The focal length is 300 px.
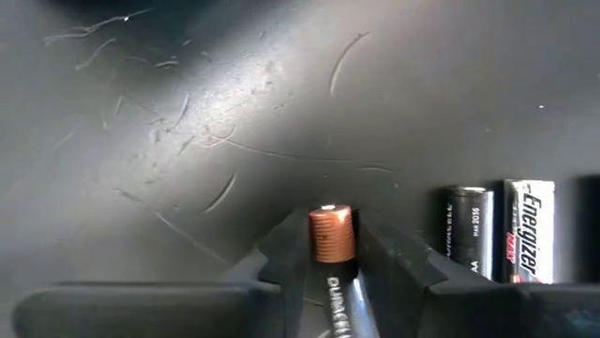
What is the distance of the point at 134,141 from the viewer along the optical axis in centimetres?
9.7

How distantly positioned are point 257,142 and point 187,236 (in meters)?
0.038

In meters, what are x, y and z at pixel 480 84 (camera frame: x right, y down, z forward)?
(0.055, -0.027, 0.093)

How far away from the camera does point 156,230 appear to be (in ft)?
0.326

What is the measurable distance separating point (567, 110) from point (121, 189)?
0.144 metres

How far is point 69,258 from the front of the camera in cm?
10.1

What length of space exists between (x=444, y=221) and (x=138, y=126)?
104 mm

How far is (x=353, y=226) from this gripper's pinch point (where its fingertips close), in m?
0.012

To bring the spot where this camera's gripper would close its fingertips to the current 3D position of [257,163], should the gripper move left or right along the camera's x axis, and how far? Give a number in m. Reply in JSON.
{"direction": "left", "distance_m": 0.024}

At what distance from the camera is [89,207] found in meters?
0.099

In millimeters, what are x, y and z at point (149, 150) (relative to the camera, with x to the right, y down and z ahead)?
(-49, -7, 97)

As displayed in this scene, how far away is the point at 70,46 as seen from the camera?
95 mm

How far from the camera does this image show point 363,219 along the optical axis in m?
0.095

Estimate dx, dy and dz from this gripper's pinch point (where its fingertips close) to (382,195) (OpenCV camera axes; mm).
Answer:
(15, -12, -13)

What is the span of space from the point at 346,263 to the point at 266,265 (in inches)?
1.40

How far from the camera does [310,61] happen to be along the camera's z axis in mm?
94

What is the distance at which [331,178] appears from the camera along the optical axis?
97 millimetres

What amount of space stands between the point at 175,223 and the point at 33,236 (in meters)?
0.049

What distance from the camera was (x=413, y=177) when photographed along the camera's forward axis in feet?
0.315

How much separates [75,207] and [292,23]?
93 mm

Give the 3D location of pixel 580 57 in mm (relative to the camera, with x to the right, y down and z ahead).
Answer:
(85, -35, 92)
